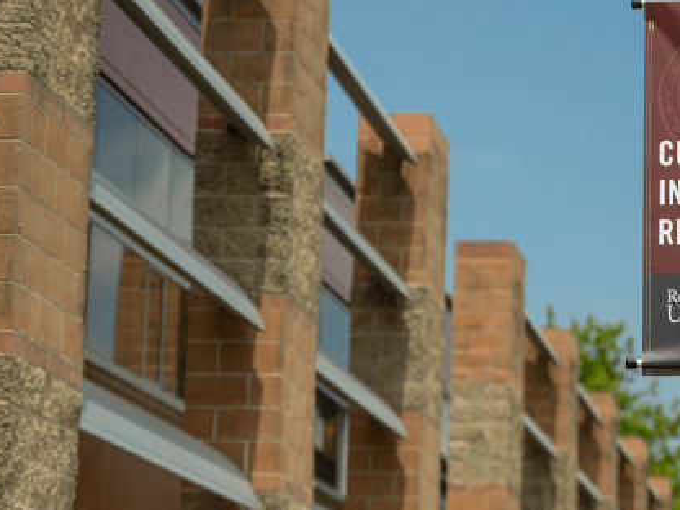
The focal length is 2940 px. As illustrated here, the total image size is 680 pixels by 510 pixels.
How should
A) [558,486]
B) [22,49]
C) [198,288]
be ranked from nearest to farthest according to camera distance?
[22,49], [198,288], [558,486]

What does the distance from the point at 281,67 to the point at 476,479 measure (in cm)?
1801

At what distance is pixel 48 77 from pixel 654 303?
441cm

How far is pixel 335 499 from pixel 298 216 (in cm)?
2036

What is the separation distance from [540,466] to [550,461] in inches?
9.1

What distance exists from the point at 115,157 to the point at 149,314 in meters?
2.36

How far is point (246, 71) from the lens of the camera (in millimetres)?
27577

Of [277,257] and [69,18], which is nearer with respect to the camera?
[69,18]

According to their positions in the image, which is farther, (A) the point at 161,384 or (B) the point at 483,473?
(B) the point at 483,473

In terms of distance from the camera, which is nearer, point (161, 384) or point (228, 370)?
point (228, 370)

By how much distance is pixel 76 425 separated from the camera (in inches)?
736

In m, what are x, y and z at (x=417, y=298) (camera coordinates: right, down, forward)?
(0.98, 0.55, 37.21)

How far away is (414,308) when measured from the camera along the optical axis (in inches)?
1463

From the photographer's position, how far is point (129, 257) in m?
33.1

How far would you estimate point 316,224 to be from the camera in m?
28.6

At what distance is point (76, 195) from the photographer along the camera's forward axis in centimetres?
1900

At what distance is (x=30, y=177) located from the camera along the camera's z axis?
1739 centimetres

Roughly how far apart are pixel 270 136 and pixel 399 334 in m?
10.3

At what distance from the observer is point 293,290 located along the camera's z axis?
89.1 feet

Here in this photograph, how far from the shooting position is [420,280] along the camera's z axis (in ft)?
123

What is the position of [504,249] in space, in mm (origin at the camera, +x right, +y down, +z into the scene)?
(2582, -90, 46284)

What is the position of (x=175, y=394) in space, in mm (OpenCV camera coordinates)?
(-1989, 1692, 35641)

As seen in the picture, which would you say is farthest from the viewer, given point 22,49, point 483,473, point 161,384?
point 483,473
